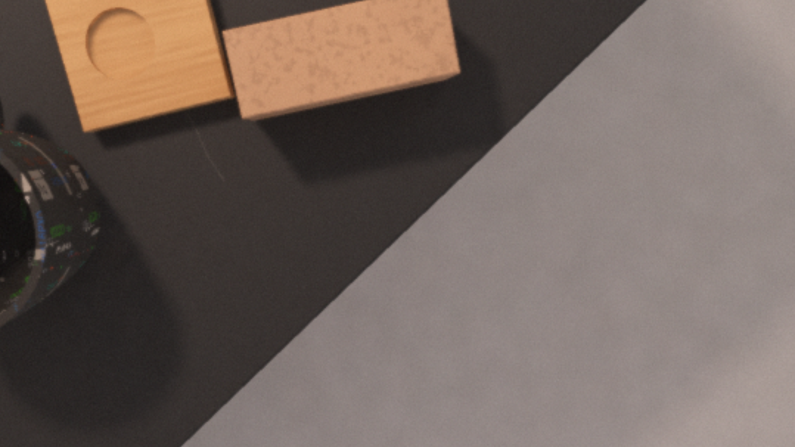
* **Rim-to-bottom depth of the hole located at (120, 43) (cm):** 0.5 cm
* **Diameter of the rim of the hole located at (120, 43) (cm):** 3.6 cm
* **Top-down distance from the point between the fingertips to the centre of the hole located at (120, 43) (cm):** 15.5 cm
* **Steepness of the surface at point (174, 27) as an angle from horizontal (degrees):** 0 degrees
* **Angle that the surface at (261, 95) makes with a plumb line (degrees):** 90 degrees
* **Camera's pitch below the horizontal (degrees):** 83 degrees
